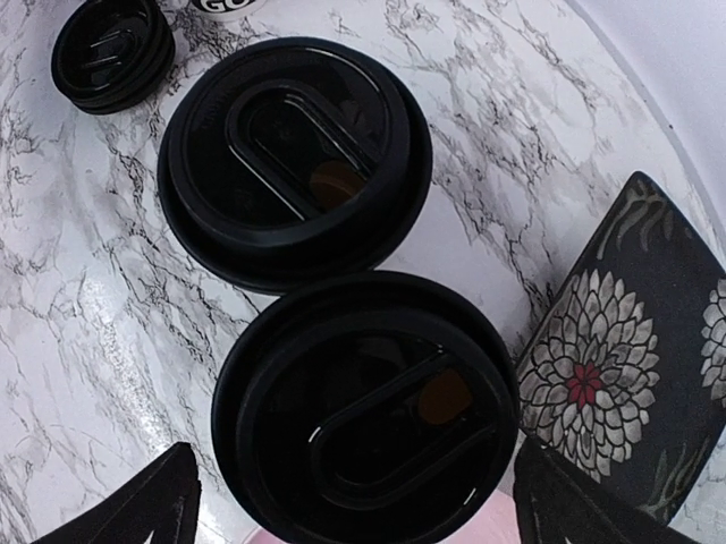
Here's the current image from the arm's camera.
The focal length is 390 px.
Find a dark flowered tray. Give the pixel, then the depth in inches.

(635, 340), 8.3 inches

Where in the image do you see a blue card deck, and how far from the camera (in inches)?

I can't tell, because I don't see any blue card deck.

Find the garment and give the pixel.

No garment in view, so I can't say.

